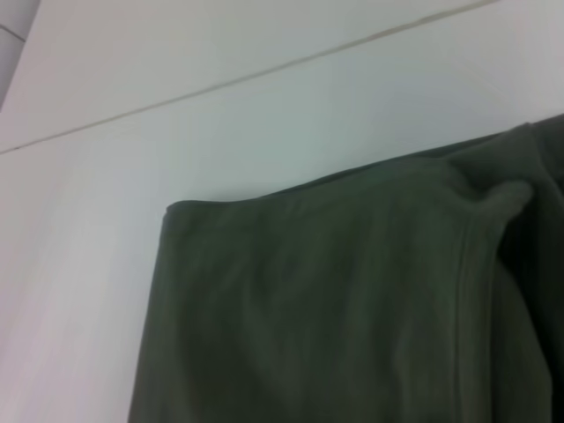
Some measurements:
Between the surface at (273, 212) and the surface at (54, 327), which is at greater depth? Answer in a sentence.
Of the surface at (273, 212) and the surface at (54, 327), the camera is farther from the surface at (54, 327).
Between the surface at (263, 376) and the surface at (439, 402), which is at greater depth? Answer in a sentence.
Of the surface at (263, 376) and the surface at (439, 402), the camera is farther from the surface at (263, 376).
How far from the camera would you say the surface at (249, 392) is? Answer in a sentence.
The distance from the camera to the surface at (249, 392) is 28.6 centimetres.
